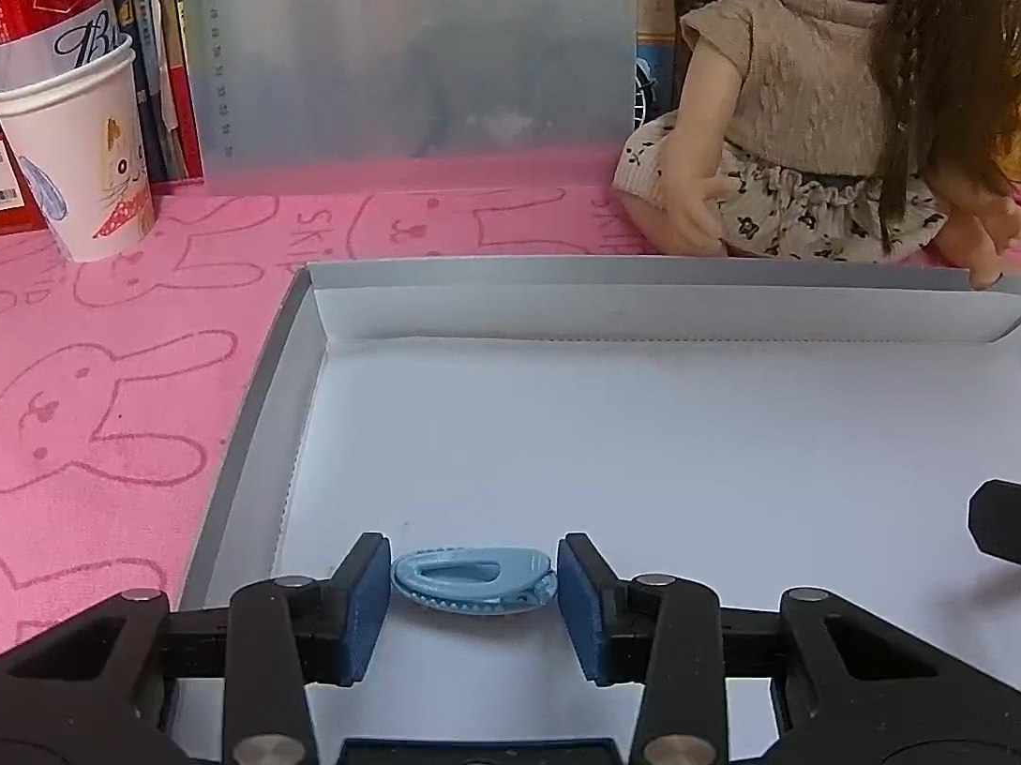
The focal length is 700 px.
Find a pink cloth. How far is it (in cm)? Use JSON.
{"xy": [14, 370], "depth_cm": 24.5}
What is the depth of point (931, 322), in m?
0.234
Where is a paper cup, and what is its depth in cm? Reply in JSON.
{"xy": [80, 166], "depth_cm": 27.4}
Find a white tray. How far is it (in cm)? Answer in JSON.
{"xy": [670, 316], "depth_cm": 23.6}
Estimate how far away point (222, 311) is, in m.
0.270
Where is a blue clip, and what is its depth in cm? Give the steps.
Pixel: (473, 581)
Edge pixels: (474, 547), (474, 616)
Size in pixels = 616 - 547 = 69 px
Actual size ~ 1.6 cm
Depth = focal length * actual size / size in pixels = 700 * 1.6 / 69 = 16.2 cm
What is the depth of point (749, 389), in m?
0.223
